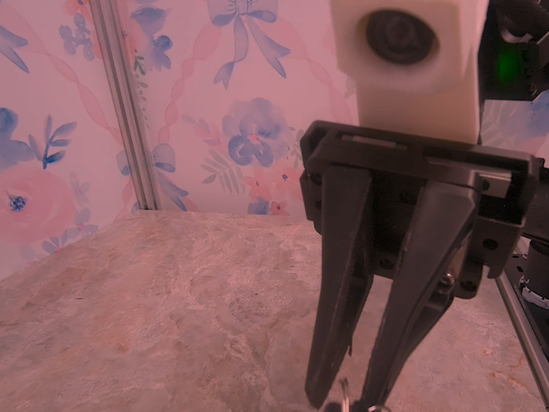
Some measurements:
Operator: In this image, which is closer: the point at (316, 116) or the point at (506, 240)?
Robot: point at (506, 240)
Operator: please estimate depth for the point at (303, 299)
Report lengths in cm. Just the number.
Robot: 44.7
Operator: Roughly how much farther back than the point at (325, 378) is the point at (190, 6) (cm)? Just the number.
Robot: 62.2
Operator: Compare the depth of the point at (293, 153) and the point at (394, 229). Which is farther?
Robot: point at (293, 153)
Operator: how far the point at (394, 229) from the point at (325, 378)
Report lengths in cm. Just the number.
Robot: 7.1
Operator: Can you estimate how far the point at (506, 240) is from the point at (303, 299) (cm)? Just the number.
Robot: 33.1
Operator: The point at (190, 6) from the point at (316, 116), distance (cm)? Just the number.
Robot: 30.9
